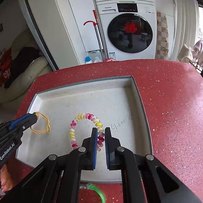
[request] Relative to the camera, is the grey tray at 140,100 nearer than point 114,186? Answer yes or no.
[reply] No.
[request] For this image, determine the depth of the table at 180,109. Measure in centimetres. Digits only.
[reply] 17.2
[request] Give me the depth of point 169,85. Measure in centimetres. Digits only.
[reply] 22.1
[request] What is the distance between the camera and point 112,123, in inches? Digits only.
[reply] 7.4
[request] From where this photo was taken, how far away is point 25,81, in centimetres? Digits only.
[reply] 65.6
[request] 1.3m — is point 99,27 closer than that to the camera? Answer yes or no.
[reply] Yes.
